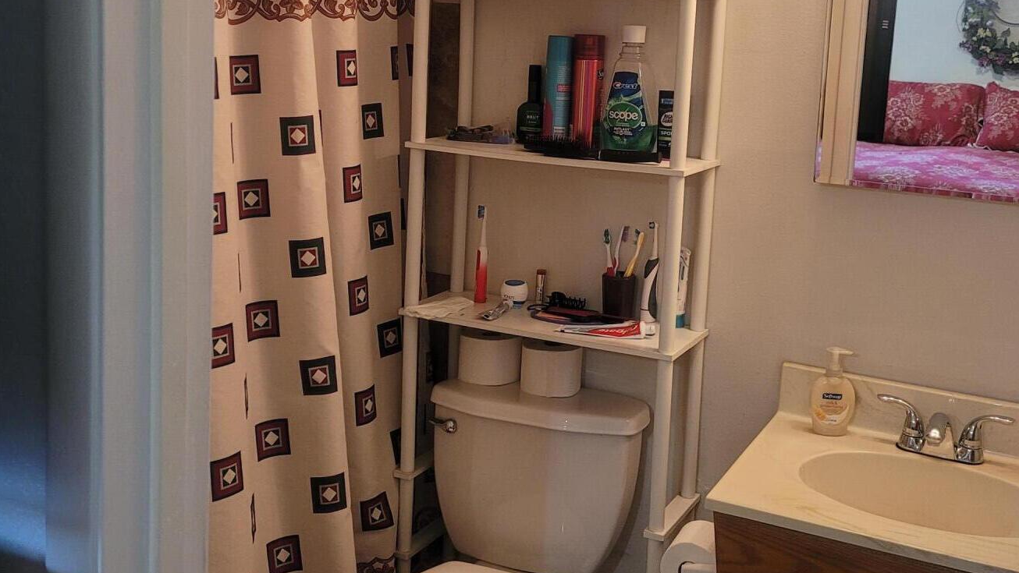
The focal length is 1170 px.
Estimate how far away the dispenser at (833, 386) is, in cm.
222.1
